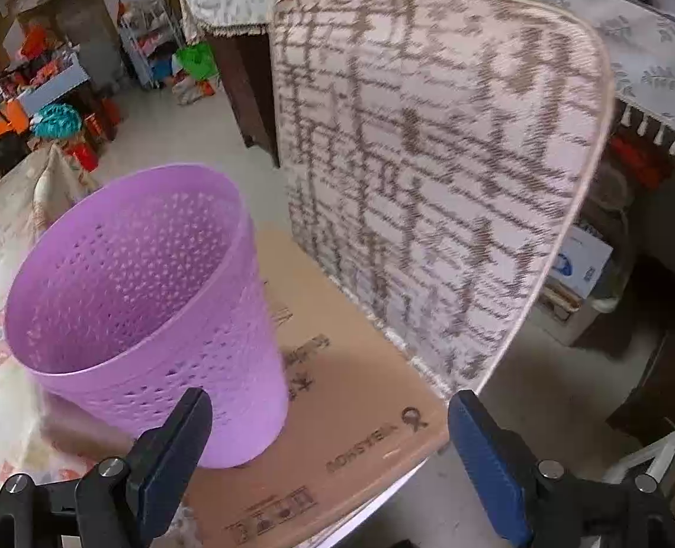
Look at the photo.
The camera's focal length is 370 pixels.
Relative to the camera, is the point at (360,7) nearer than the point at (136,73)?
Options: Yes | No
Answer:
Yes
Could you estimate how far the point at (73,89) is from the camera?
Options: 338.5 cm | 551.9 cm | 899.9 cm | 207.6 cm
Answer:
207.6 cm
Compare the depth of the point at (546,85) and the point at (463,72); which is closer to the camera?
Options: the point at (546,85) | the point at (463,72)
Answer:
the point at (546,85)
Which object, the point at (65,103) or the point at (242,42), has more distance to the camera?
Options: the point at (242,42) | the point at (65,103)
Answer:
the point at (65,103)
The point at (65,103) to the point at (242,42), how far?
Options: 45.3 cm | 22.8 cm | 178.3 cm | 89.8 cm
Answer:
178.3 cm
need distance the point at (73,89) to the point at (546,85)
Options: 67.5 cm | 148.2 cm | 30.7 cm | 325.3 cm
Answer:
325.3 cm
what is distance between the point at (463,72) and the point at (136,73)
Options: 118.6 cm | 232.6 cm | 456.0 cm | 894.1 cm
Answer:
456.0 cm
